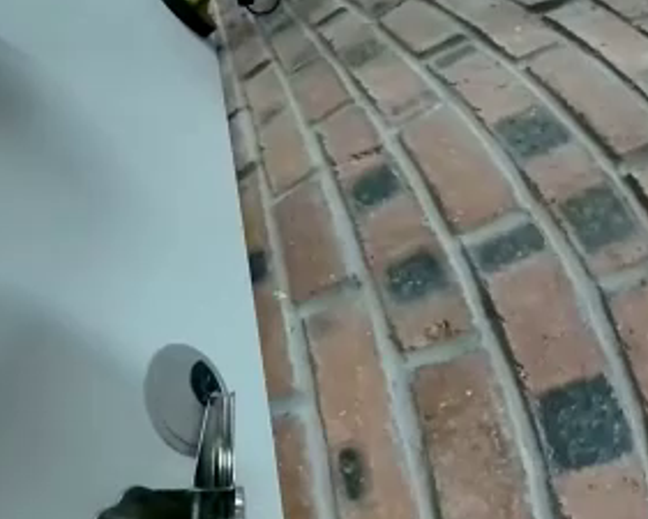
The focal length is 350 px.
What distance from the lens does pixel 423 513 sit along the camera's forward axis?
0.157 metres

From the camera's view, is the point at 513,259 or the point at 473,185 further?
the point at 473,185

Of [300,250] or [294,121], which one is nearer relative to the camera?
[300,250]

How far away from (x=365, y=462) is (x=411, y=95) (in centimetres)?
28.9

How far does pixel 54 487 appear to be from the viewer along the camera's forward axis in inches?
3.01

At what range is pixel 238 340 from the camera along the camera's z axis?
219 mm

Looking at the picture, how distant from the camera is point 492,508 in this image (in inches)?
5.74

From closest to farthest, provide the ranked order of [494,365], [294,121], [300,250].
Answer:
[494,365] → [300,250] → [294,121]

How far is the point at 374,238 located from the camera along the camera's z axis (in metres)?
0.257

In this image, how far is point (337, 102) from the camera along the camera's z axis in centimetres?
34.9

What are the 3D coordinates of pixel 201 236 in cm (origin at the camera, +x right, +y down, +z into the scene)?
(-8.6, -1.9, 24.3)

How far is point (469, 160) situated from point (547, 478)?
20.2 centimetres

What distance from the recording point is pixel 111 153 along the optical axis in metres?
0.201

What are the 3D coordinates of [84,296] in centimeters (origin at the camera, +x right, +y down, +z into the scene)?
(-10.5, 1.2, 13.1)

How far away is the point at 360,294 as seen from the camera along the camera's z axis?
24.1 centimetres

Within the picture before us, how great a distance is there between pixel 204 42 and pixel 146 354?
580 millimetres

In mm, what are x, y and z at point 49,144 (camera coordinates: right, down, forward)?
(-143, -73, 157)

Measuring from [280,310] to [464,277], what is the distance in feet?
0.433

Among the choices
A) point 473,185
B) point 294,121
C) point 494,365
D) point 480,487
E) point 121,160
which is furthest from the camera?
point 294,121

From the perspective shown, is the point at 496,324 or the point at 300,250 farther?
the point at 300,250

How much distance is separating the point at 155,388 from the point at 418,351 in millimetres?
150

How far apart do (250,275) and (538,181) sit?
223 millimetres

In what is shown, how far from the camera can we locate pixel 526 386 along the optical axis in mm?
170
